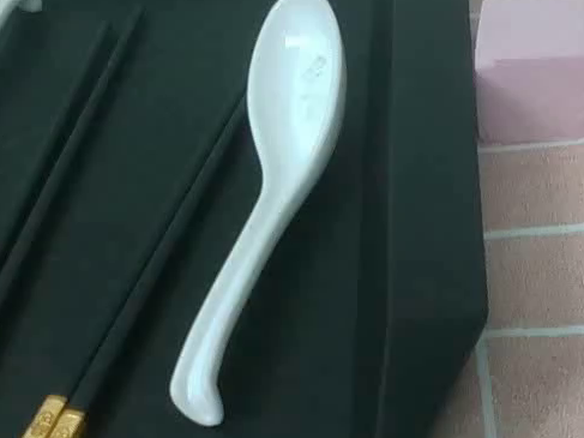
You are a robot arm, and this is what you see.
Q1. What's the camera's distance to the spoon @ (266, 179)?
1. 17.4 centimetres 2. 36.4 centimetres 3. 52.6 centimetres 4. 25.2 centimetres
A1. 2

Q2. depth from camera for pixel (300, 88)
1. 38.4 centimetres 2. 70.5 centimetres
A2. 1

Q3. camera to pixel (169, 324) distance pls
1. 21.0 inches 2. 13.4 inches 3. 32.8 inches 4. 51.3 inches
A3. 2

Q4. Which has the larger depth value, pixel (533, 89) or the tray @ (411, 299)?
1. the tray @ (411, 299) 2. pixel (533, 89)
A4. 2

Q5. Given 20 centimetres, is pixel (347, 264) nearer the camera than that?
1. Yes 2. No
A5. 2

